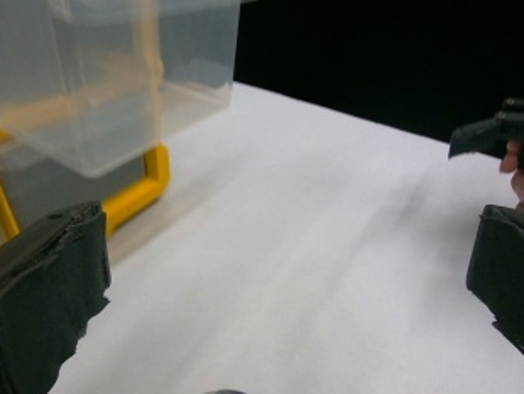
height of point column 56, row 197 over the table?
Its height is 0.055 m.
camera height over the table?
It's 0.217 m up.
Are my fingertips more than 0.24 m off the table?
No.
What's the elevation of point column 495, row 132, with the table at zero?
Its height is 0.101 m.
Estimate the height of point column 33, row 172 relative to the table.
Its height is 0.081 m.
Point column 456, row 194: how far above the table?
Its height is 0.000 m.
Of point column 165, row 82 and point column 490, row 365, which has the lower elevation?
It's point column 490, row 365.
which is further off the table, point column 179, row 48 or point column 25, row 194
It's point column 179, row 48.
